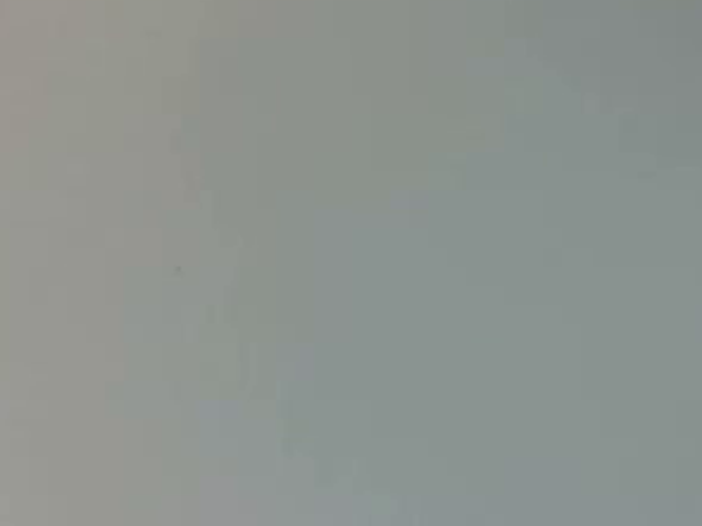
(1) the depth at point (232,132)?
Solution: Estimated at 64.8 centimetres.
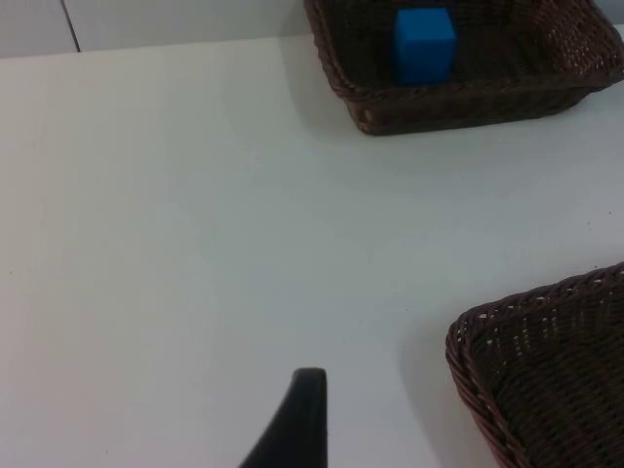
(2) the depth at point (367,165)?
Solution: Estimated at 56.9 centimetres.
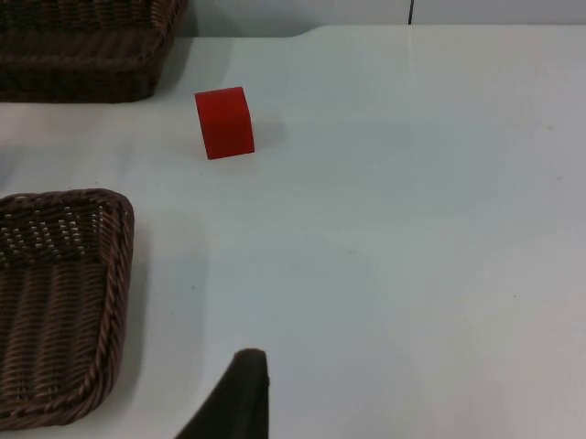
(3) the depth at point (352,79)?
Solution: Estimated at 64.6 centimetres.
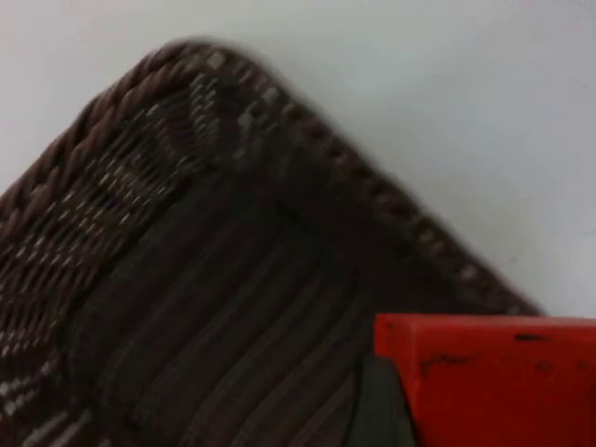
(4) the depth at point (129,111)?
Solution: Estimated at 22.2 centimetres.
